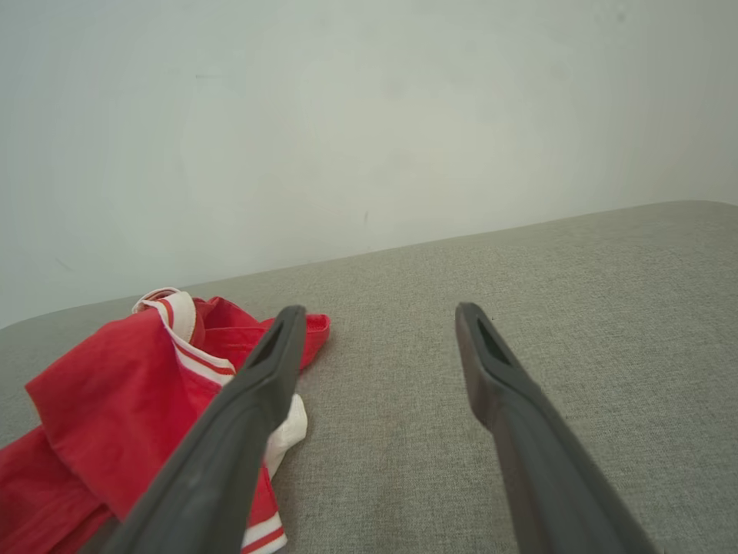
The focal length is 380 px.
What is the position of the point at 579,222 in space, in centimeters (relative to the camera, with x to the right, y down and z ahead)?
(23.9, -6.1, 41.2)

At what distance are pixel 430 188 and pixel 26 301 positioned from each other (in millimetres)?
790

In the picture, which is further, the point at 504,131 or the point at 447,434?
the point at 504,131

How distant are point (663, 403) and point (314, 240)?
51.2cm

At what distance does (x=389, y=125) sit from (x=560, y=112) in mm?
233

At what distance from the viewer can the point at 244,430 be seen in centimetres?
7.3

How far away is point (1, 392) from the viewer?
36.1 centimetres

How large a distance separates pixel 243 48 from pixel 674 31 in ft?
1.811

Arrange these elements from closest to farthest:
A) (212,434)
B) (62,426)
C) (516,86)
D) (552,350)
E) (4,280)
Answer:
(212,434) < (62,426) < (552,350) < (516,86) < (4,280)

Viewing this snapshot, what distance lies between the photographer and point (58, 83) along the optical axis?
547mm

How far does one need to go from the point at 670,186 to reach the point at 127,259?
0.880 metres

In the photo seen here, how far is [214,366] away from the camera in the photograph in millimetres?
196

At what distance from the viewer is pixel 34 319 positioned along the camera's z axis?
0.542m

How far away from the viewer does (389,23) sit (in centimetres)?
46.8

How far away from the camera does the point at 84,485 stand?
17.6 centimetres

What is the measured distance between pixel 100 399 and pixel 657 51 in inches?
25.98

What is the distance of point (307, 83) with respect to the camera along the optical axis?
512 millimetres

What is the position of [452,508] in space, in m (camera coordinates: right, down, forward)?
(0.040, 0.111, 0.177)

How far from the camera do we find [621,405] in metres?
0.197

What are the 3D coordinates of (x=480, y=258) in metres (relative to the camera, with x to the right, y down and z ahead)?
(0.112, -0.019, 0.373)

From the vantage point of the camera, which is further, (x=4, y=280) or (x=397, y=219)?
(x=4, y=280)

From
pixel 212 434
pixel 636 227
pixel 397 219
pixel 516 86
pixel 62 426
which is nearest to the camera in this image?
pixel 212 434

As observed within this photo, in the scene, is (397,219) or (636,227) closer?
(636,227)
